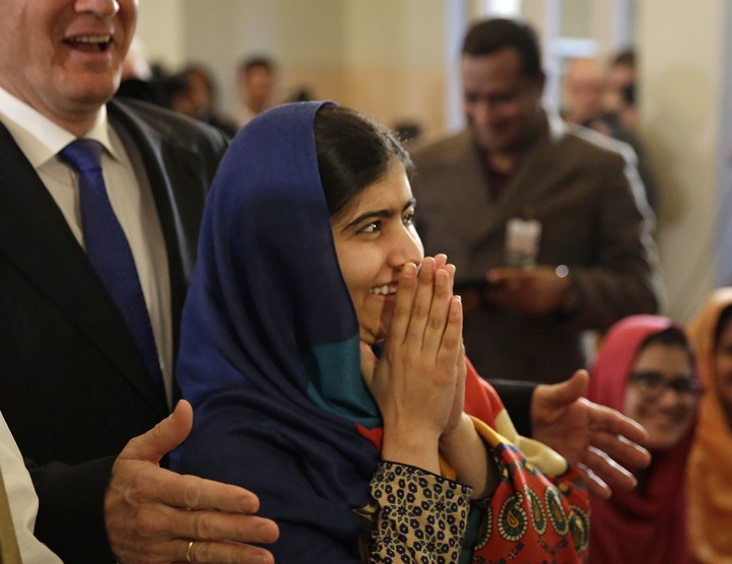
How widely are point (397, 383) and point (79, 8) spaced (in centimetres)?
82

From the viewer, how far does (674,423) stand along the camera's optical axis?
305 centimetres

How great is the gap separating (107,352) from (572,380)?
0.71 meters

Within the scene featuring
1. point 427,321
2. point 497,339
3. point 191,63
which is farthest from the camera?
point 191,63

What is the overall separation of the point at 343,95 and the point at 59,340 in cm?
915

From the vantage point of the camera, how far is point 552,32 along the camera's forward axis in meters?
8.63

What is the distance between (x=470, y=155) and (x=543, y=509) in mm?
1762

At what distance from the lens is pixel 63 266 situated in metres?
1.76

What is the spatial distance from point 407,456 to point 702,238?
499 centimetres

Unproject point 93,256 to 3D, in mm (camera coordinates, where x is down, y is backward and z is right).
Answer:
(-40, -1851, -424)

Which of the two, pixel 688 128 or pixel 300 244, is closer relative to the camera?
pixel 300 244

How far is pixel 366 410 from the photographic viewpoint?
1.58 metres

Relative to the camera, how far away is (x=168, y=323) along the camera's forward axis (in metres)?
1.91

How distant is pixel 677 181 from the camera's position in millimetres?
6228

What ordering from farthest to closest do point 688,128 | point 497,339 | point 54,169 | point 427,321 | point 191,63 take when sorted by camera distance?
point 191,63, point 688,128, point 497,339, point 54,169, point 427,321

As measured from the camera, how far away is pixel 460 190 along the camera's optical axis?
3213 millimetres

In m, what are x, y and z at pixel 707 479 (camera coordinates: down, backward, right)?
(0.58, -3.45, 1.00)

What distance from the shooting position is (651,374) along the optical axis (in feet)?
10.1

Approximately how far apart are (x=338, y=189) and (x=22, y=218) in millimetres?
521

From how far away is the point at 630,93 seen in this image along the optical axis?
265 inches

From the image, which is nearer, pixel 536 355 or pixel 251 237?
pixel 251 237

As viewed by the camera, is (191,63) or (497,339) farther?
(191,63)

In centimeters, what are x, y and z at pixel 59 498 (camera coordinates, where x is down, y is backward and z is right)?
(27, -150, -39)
